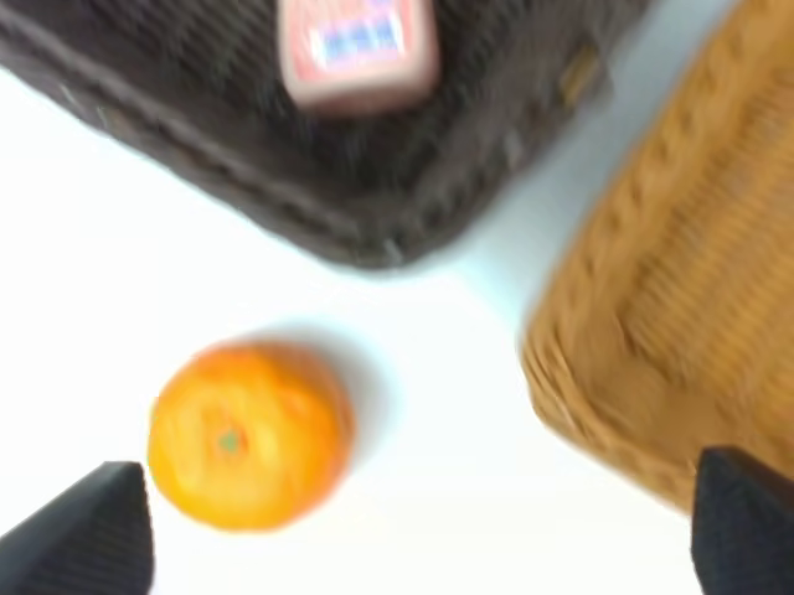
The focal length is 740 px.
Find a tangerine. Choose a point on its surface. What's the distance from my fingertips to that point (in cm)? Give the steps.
Where the fingertips would meet: at (423, 494), depth ~ 12.0 cm
Tangerine: at (249, 434), depth ~ 24.8 cm
Forward = object depth - fingertip depth = 24.8 - 12.0 = 12.8 cm
Right of the fingertips ~ -5.3 cm
Down from the fingertips ~ 1.3 cm
Total distance = sqrt(forward**2 + right**2 + down**2) = sqrt(12.8**2 + (-5.3)**2 + 1.3**2) = 13.9 cm
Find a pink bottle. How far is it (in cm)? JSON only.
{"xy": [357, 51], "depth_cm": 23.9}
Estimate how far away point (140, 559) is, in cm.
11.5
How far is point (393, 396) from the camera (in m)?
0.30
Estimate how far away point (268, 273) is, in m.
0.30
